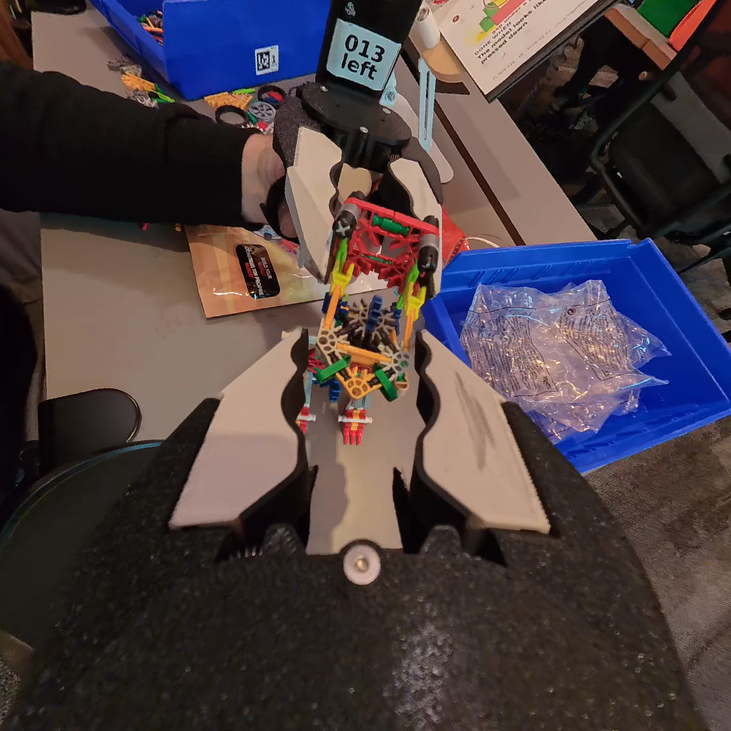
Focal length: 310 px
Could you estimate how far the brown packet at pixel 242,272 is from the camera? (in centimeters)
33.5
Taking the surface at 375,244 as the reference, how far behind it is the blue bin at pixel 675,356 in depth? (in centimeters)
23.2
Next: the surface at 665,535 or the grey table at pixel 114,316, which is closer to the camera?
grey table at pixel 114,316
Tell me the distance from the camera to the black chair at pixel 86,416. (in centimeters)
25.8
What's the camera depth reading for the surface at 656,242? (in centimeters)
191.2
